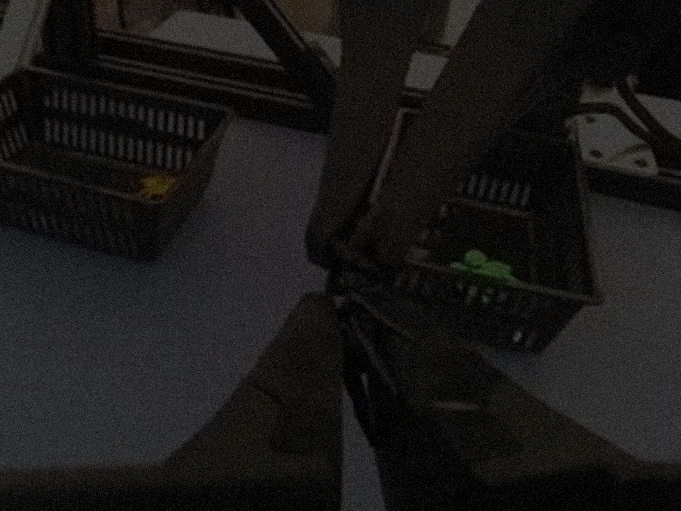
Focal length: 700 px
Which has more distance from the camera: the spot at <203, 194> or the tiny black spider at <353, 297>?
spot at <203, 194>
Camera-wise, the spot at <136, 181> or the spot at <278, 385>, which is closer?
spot at <278, 385>
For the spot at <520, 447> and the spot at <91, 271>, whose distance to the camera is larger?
spot at <91, 271>
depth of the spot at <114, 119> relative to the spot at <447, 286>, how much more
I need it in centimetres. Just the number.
9.4
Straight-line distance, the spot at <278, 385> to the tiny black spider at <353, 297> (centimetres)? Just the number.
3.2
